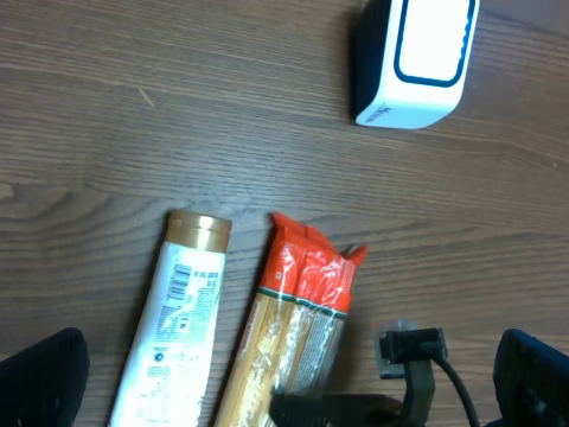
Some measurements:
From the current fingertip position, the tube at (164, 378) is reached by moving 9.0 cm left, 16.3 cm down and 13.1 cm forward.
